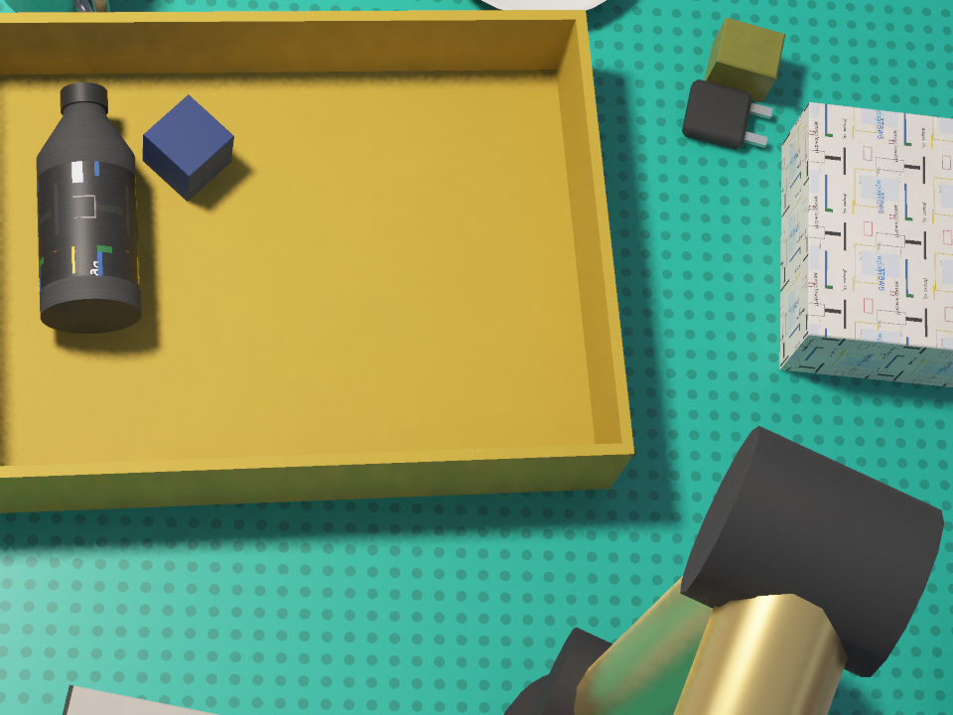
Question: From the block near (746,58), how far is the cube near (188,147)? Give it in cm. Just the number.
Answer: 38

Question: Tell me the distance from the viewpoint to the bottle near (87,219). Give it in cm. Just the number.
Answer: 143

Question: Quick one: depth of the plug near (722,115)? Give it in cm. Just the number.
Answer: 157

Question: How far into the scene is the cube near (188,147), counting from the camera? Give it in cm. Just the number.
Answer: 147

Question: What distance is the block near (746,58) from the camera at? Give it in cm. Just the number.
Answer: 156

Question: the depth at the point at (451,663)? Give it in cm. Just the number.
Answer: 143

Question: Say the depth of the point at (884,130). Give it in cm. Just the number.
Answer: 152

